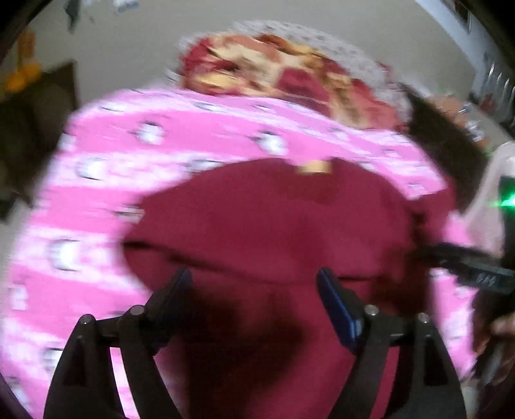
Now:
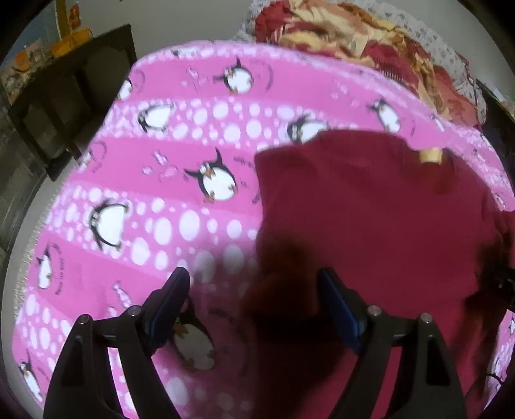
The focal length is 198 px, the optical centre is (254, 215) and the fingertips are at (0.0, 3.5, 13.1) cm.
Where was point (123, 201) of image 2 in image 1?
[72, 237]
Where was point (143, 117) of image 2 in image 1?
[79, 169]
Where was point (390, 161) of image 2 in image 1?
[269, 180]
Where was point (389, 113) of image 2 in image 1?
[275, 139]
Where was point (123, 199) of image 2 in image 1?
[72, 236]
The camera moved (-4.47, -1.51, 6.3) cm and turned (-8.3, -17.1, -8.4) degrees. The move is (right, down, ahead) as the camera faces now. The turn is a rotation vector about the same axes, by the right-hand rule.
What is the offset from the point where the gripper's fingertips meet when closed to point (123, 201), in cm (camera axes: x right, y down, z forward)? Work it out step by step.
Same point in image 1: (72, 237)
Lens distortion: too large to triangulate
Estimated depth ≈ 16.2 cm
Right of the camera ≈ -12.9 cm
Down from the camera ≈ -1.4 cm
From the fingertips = (right, down, depth) − fingertips = (-12.9, -1.4, 16.2) − (0.0, 3.5, 13.1) = (-12.9, -4.9, 3.1) cm
Would the fingertips close on that exact spot? no
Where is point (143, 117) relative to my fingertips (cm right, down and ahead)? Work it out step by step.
Same point in image 1: (79, 169)
Lens distortion: too large to triangulate
Estimated depth ≈ 20.6 cm
Right of the camera ≈ -14.6 cm
Down from the camera ≈ -12.8 cm
From the fingertips = (right, down, depth) − fingertips = (-14.6, -12.8, 20.6) − (0.0, 3.5, 13.1) = (-14.6, -16.3, 7.5) cm
Would the fingertips close on that exact spot? no
